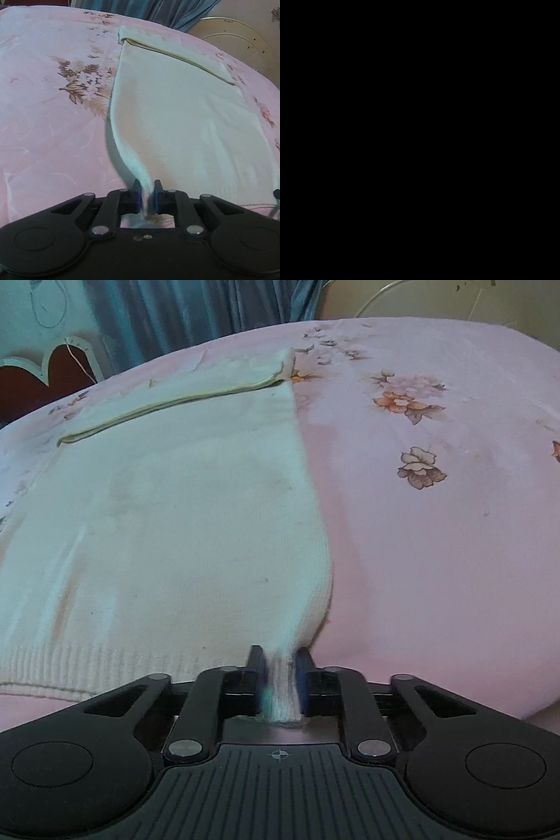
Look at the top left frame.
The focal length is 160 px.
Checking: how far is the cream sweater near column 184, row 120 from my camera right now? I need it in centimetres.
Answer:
approximately 23.5 cm
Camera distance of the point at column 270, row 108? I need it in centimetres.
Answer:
approximately 47.9 cm
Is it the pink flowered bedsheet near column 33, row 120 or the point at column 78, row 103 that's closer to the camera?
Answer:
the pink flowered bedsheet near column 33, row 120
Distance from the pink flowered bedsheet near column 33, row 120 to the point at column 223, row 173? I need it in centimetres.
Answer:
approximately 24.8 cm
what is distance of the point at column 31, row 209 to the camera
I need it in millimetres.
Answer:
approximately 105 mm
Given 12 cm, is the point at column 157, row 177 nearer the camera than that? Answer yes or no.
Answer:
no
